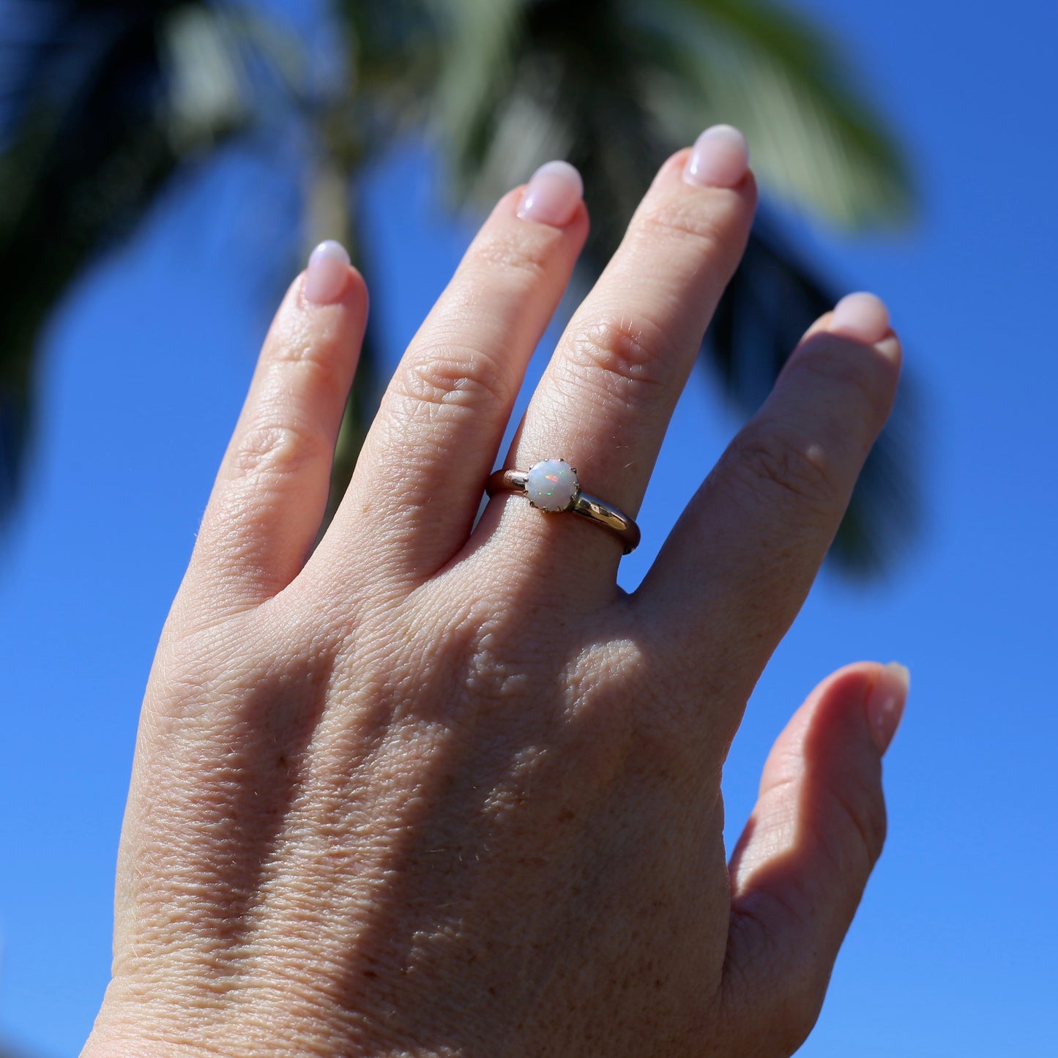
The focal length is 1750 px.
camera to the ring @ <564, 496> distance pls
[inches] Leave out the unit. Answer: 8.9
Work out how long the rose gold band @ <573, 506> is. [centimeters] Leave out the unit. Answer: 2.1
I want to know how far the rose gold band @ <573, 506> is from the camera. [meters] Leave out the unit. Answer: 0.226
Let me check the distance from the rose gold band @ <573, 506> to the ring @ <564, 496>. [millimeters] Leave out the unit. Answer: 2
